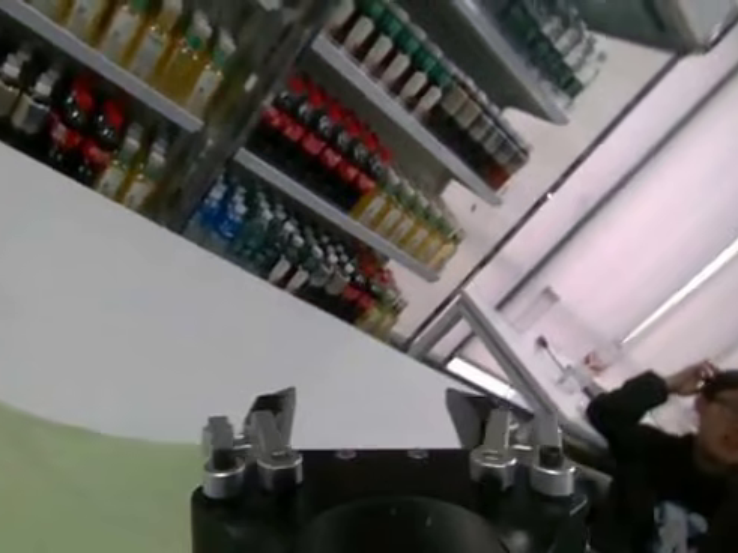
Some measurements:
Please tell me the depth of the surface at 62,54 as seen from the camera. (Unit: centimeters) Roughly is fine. About 127cm.
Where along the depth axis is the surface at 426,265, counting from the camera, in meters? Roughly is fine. 1.81m.
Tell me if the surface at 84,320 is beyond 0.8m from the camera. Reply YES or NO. NO
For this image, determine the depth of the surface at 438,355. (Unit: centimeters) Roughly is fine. Looks like 308cm.
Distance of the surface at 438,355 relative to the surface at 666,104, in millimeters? Estimated: 1886mm.
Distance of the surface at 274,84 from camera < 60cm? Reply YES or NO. NO
